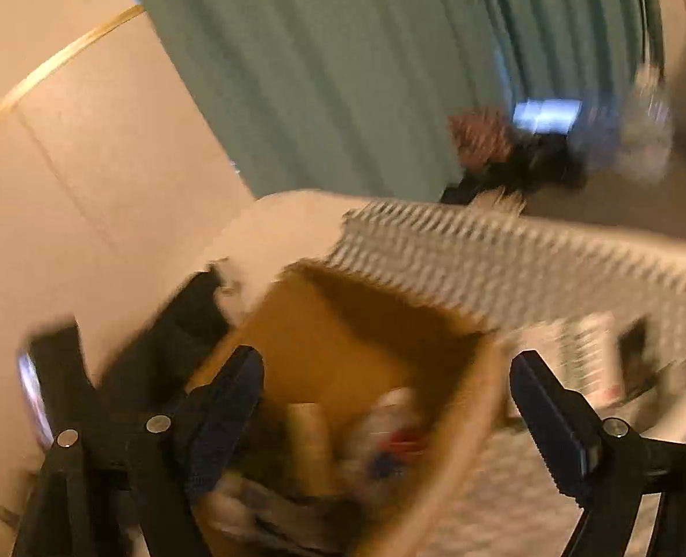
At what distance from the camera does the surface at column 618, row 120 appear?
Depth: 98.2 centimetres.
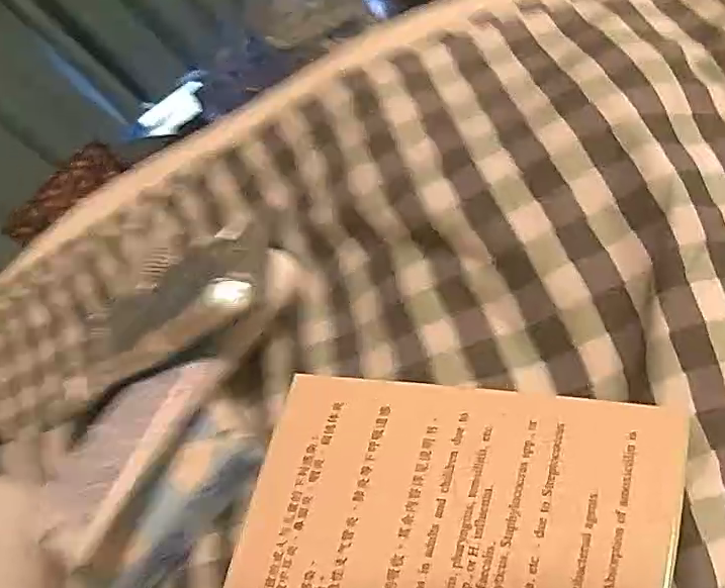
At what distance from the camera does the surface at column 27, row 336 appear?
Depth: 31.1 centimetres.
